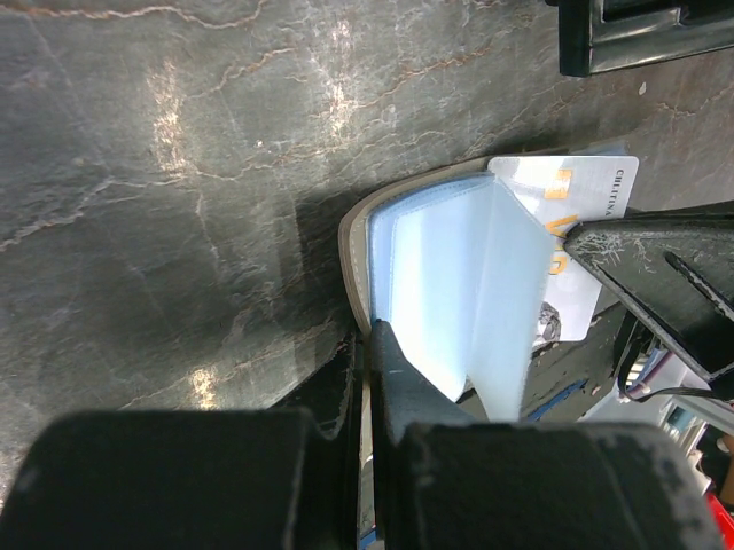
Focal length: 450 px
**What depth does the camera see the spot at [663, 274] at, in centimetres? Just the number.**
17.2

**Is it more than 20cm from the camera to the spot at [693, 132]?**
Yes.

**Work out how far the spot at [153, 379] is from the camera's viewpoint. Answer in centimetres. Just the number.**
11.5

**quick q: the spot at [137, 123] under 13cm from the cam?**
Yes.

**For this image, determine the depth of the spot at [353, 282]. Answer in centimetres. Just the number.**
13.2

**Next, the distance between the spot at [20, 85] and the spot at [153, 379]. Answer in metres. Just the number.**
0.071

